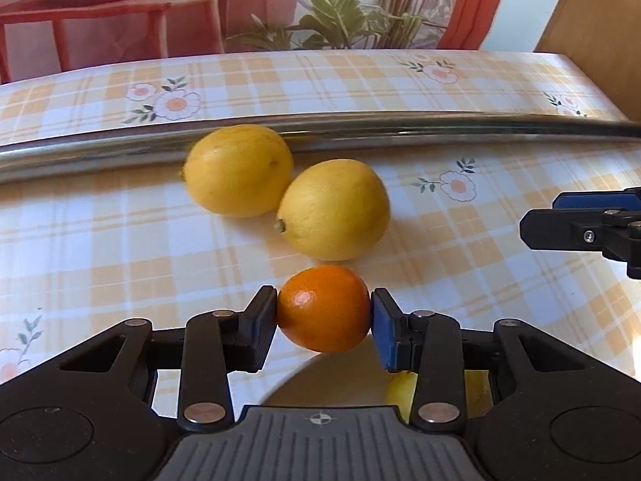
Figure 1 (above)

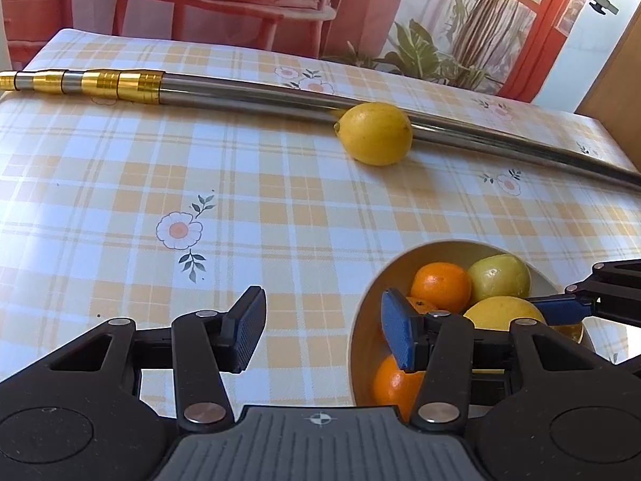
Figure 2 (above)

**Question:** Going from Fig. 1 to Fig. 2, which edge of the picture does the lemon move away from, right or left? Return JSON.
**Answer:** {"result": "left"}

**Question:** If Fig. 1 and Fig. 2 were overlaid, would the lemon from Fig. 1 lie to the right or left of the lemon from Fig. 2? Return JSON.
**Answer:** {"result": "left"}

